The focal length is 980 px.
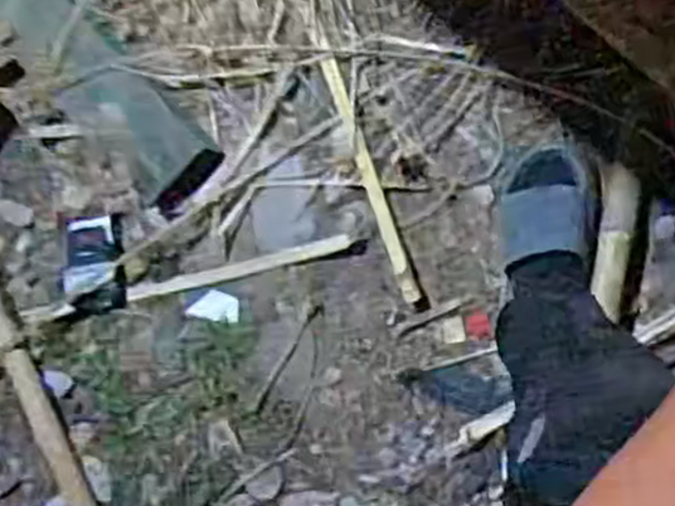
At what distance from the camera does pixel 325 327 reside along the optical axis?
131.4 centimetres

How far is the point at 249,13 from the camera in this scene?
1339mm

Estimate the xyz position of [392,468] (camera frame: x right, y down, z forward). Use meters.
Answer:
(0.074, 0.289, 1.297)

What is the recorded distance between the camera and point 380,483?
1.297 metres

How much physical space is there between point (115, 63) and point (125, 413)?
0.477 m

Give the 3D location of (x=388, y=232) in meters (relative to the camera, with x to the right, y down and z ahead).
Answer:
(0.068, -0.027, 1.285)

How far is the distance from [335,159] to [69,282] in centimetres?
42.0

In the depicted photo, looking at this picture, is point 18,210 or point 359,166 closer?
point 359,166

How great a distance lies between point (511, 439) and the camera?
1.233m

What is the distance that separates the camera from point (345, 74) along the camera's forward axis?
4.250 feet

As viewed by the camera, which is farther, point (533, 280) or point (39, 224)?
point (39, 224)

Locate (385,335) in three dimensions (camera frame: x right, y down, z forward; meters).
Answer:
(0.065, 0.110, 1.296)

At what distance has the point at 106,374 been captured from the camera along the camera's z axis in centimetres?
139.6

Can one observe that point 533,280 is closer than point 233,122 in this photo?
Yes

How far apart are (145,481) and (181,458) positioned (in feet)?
0.187

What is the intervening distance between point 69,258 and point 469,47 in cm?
62.9

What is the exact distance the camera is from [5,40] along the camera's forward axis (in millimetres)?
1438

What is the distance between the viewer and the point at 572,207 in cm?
120.3

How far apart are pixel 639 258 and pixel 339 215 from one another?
39.3 centimetres

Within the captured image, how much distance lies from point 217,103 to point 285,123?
0.331ft

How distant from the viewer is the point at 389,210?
1.282m
